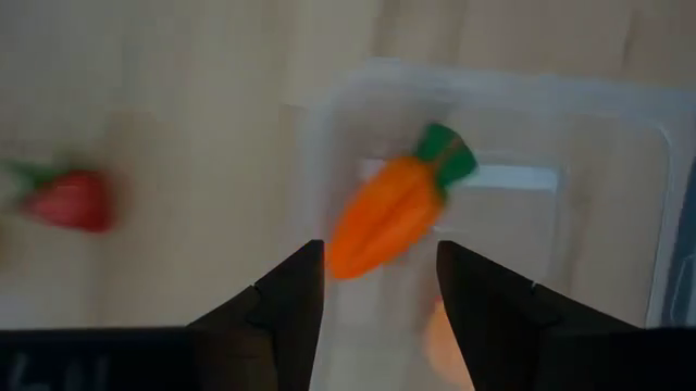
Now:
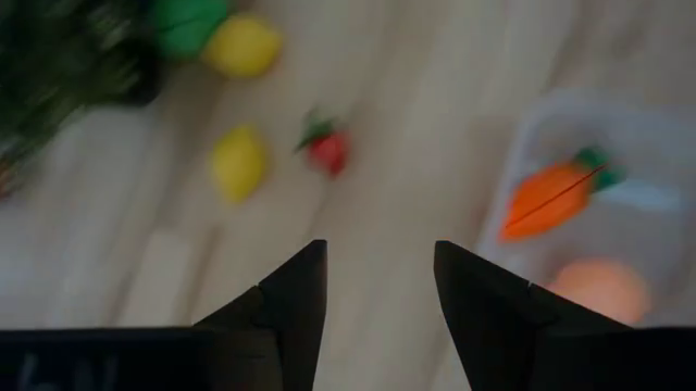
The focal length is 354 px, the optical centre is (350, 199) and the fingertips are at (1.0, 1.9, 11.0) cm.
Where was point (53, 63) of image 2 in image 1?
out of view
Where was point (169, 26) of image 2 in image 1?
out of view
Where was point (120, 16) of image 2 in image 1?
out of view
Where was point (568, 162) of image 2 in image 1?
[410, 151]
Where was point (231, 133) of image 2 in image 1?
out of view
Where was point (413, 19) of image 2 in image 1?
out of view
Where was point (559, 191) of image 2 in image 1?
[408, 191]
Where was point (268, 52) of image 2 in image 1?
out of view
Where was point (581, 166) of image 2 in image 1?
[430, 154]
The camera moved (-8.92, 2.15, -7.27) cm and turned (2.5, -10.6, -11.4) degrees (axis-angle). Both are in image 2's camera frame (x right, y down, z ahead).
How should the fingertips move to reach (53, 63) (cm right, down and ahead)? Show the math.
In image 1: out of view, so can't triangulate
Depth ≈ 17.0 cm
Right of the camera ≈ -14.5 cm
Down from the camera ≈ -6.6 cm
From the fingertips = (right, down, depth) - fingertips = (-14.5, -6.6, 17.0) - (1.0, 1.9, 11.0) = (-15.5, -8.5, 6.0) cm
If I closed now, would that point be between the fingertips? no
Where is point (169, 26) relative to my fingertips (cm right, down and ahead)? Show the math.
In image 1: out of view, so can't triangulate
Depth ≈ 26.9 cm
Right of the camera ≈ -14.0 cm
Down from the camera ≈ -13.3 cm
From the fingertips = (right, down, depth) - fingertips = (-14.0, -13.3, 26.9) - (1.0, 1.9, 11.0) = (-15.0, -15.2, 15.9) cm
If I closed now, would that point be between the fingertips? no
